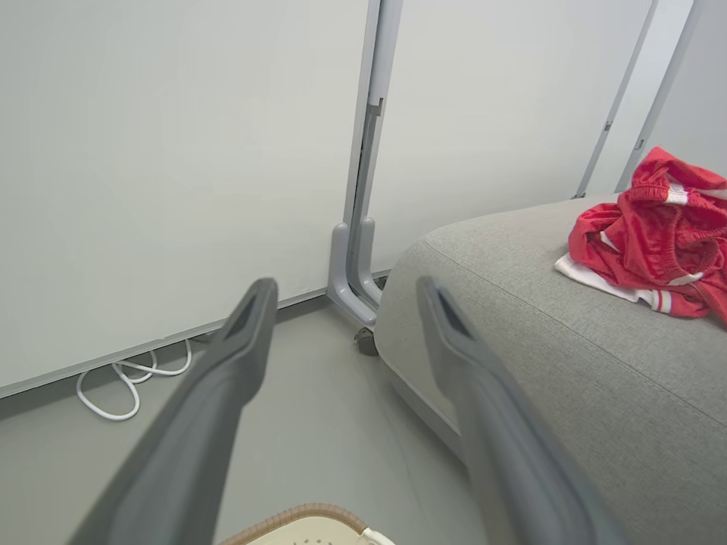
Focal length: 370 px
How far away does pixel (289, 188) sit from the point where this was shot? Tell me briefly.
The camera is 69.1 centimetres from pixel (289, 188).

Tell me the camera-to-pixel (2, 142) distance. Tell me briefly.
Depth: 41.1 centimetres.

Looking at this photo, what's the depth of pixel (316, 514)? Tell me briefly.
I'd estimate 38.2 centimetres.

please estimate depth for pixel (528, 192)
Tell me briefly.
Estimated at 124.1 centimetres.

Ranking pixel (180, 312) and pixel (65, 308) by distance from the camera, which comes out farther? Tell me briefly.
Pixel (180, 312), it's more distant.

